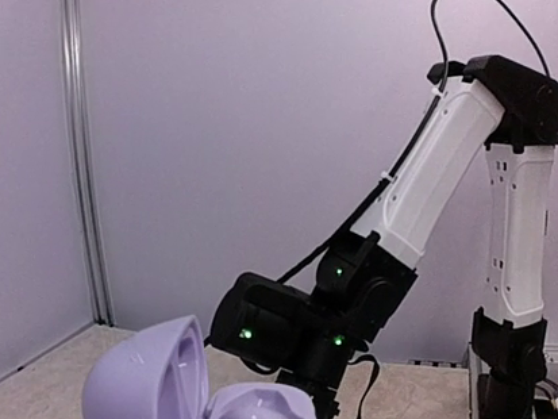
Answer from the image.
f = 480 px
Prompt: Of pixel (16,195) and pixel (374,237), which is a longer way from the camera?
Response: pixel (16,195)

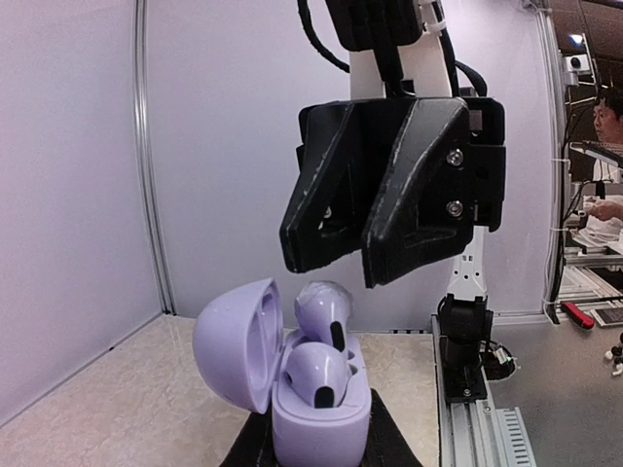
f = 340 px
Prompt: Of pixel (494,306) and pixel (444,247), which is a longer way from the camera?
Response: pixel (494,306)

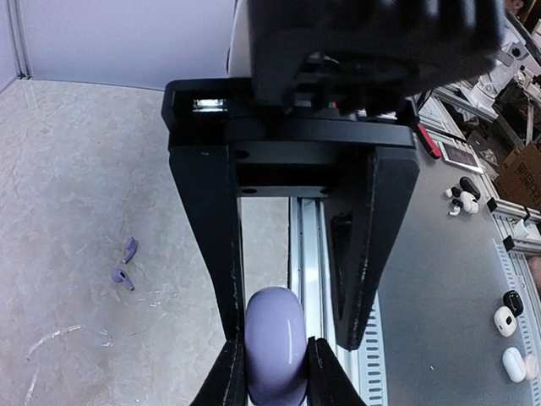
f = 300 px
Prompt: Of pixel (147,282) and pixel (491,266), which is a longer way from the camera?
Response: pixel (491,266)

